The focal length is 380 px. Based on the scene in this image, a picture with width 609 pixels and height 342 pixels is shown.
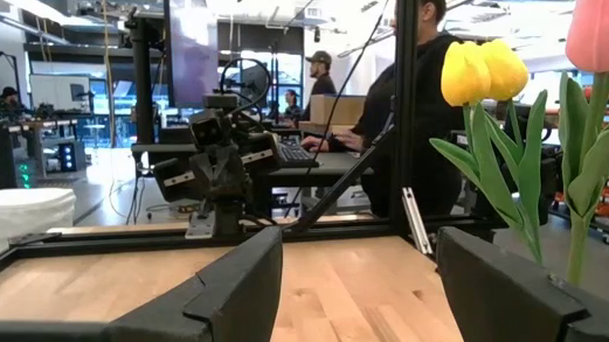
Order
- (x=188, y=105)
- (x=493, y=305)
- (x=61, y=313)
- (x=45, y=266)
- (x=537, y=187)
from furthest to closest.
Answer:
(x=188, y=105)
(x=45, y=266)
(x=61, y=313)
(x=537, y=187)
(x=493, y=305)

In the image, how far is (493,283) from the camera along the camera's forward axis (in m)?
0.074

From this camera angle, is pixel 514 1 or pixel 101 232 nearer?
pixel 101 232

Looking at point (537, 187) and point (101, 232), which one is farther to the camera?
point (101, 232)

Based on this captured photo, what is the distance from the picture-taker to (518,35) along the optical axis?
5.149m

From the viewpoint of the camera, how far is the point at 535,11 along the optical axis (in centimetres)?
503.0

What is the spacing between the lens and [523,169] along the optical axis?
28.1 cm

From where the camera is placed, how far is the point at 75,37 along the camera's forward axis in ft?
18.712

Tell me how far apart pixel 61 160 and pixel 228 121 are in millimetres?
5763

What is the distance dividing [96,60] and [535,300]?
6.614 meters

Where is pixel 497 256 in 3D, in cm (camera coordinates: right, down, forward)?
(4.2, 1.9, 8.0)

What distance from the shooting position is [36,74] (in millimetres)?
5465

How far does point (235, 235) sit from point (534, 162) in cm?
60.2

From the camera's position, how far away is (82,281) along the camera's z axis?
60.7 cm

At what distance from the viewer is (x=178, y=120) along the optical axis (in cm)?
132.1

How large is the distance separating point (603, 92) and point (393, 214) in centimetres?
66.4

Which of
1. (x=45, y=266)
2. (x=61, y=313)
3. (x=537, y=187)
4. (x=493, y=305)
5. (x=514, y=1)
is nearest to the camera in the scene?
(x=493, y=305)

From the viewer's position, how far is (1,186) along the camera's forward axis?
3.174 meters

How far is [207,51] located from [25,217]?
4.833ft

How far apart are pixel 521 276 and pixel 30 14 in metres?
7.016

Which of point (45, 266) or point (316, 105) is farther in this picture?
point (316, 105)

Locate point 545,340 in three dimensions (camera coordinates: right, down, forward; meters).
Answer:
(0.040, 0.028, 0.059)

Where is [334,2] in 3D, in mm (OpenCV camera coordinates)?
(425, -2307, 5253)
